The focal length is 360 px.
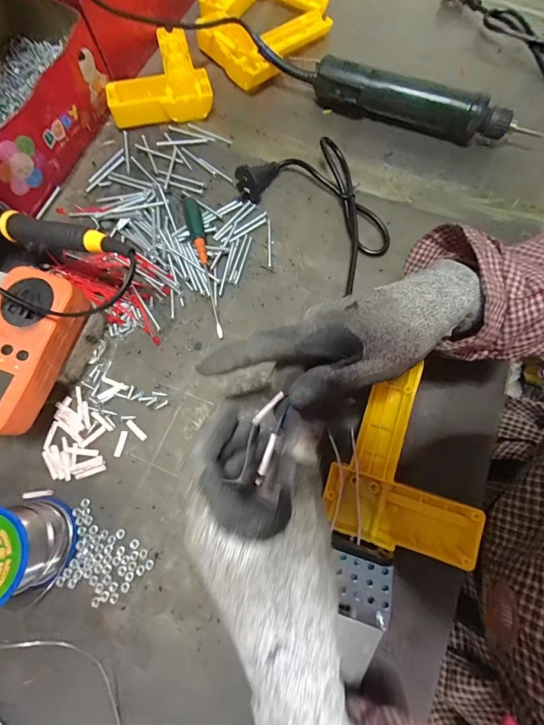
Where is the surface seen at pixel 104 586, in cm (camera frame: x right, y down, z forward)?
(-13.1, 17.5, 28.2)

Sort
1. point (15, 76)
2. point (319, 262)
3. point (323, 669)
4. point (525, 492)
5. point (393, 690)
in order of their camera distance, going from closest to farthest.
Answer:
point (323, 669)
point (393, 690)
point (525, 492)
point (319, 262)
point (15, 76)

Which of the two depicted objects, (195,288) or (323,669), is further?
(195,288)

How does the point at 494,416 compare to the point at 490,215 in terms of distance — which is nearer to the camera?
the point at 494,416

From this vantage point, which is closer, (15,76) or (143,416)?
(143,416)

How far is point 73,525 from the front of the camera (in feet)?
0.965

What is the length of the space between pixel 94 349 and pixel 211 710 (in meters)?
0.296

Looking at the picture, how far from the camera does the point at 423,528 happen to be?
0.924 ft

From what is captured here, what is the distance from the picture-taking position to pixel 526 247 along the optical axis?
0.882 ft

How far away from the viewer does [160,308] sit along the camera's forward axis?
34.6cm

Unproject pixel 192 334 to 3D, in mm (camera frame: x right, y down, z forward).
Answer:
(-77, -27, 341)

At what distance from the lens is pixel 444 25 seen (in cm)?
45.2

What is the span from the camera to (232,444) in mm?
244

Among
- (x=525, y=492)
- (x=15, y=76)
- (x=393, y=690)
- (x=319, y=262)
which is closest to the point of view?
(x=393, y=690)

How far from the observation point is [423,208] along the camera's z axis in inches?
14.59

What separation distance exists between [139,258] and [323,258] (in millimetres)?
187

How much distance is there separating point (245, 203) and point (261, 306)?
0.379 ft

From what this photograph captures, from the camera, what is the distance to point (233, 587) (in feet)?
0.564

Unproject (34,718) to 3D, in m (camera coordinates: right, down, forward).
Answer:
(-0.171, 0.256, 0.261)

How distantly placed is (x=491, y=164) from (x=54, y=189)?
49.5 centimetres

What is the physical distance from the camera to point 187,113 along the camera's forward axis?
403 millimetres

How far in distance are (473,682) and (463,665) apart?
2.2 centimetres

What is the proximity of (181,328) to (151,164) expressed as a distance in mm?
202
